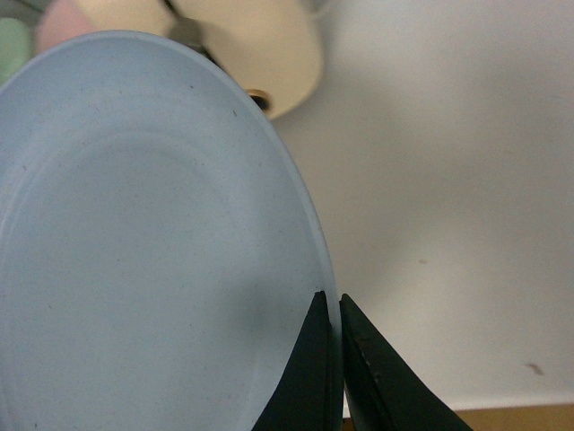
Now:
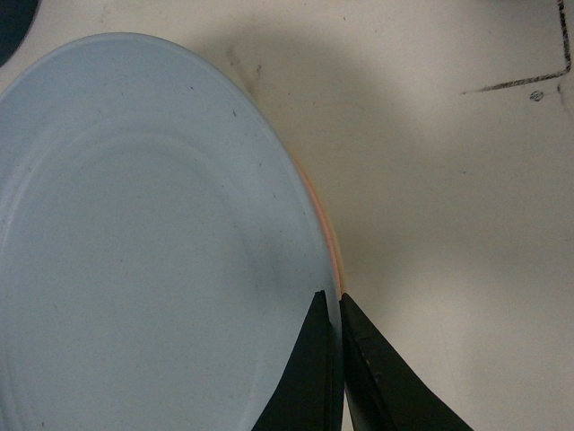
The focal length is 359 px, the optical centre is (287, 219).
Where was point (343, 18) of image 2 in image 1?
hidden
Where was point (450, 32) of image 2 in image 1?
hidden
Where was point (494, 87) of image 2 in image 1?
hidden
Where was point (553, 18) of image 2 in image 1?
hidden
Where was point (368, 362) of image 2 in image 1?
on the gripper
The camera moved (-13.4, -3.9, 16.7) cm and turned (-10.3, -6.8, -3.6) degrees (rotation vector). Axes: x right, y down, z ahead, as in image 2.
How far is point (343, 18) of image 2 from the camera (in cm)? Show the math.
Match in image 1: hidden, so can't triangulate
Depth by eye ≈ 17.9 cm
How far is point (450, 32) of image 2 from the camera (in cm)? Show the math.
Match in image 1: hidden, so can't triangulate
Depth by eye ≈ 15.8 cm
